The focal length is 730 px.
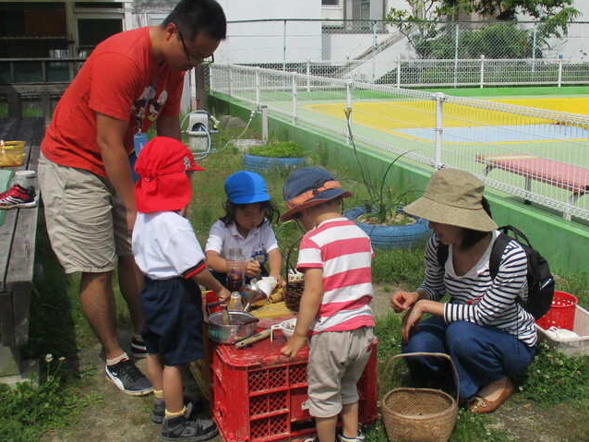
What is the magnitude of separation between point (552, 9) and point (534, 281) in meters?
21.6

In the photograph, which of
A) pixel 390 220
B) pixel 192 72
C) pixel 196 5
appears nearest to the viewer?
pixel 196 5

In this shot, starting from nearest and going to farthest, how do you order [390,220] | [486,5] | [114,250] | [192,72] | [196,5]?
[196,5], [114,250], [390,220], [192,72], [486,5]

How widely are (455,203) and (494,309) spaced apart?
496 millimetres

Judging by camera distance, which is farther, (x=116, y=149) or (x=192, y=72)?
(x=192, y=72)

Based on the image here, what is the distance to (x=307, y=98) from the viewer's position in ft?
34.8

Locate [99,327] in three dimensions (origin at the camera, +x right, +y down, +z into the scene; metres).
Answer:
(-0.96, 0.52, 3.63)

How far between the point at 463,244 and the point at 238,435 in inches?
50.2

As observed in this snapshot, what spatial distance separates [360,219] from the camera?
19.8 ft

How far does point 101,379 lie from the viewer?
3766mm

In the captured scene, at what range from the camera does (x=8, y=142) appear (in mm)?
6304

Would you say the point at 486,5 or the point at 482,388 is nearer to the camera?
the point at 482,388

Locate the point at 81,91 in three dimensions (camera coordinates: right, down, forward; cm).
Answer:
(-101, -62, 347)

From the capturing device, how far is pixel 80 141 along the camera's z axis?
352cm

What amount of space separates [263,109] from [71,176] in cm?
811

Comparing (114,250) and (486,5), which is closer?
(114,250)

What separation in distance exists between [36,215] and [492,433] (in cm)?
292

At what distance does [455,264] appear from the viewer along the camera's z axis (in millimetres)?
3324

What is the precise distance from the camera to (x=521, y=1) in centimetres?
2166

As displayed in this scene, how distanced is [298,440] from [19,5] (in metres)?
17.4

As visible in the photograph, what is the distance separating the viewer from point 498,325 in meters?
3.25

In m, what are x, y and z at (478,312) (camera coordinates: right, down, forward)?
(0.81, 0.40, 3.19)

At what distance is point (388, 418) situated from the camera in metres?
3.04
